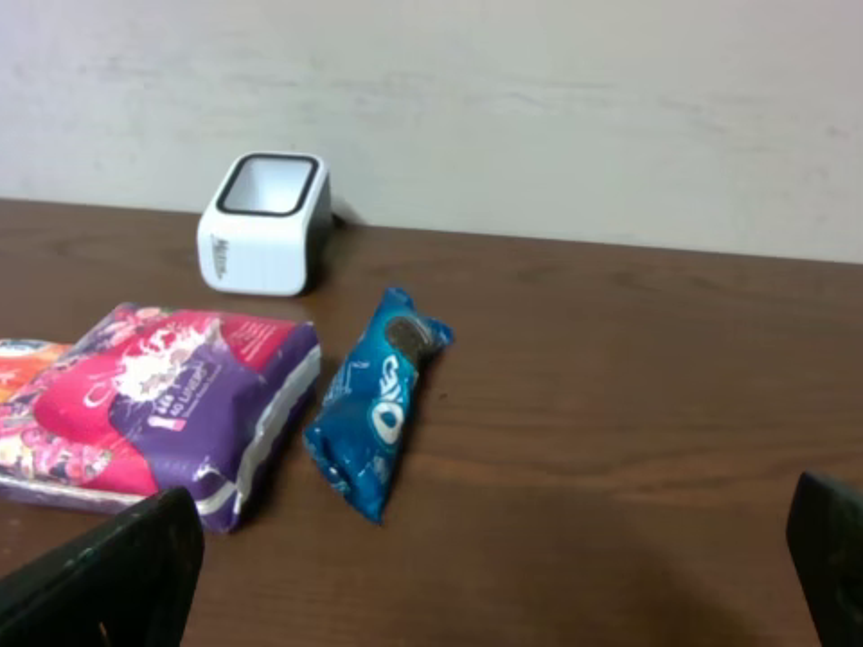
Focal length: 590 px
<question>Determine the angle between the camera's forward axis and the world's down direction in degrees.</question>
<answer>58</answer>
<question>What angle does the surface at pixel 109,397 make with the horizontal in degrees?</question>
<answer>4</answer>
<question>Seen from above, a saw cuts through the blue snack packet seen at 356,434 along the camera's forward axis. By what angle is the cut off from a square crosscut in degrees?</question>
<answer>76</answer>
